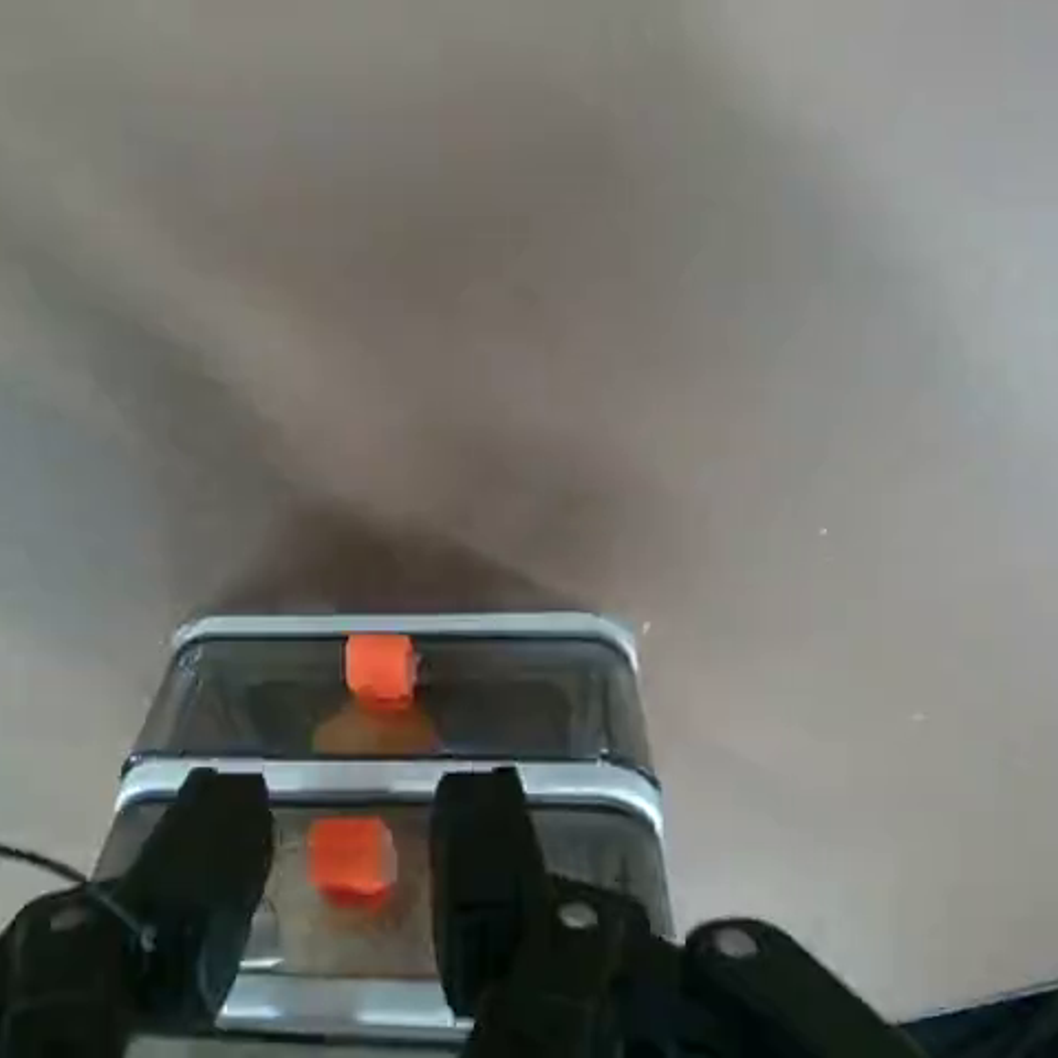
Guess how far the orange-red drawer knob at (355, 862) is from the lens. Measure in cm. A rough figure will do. In camera coordinates, the orange-red drawer knob at (355, 862) has a depth of 17 cm.
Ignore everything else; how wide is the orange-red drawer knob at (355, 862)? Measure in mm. The orange-red drawer knob at (355, 862) has a width of 18 mm.
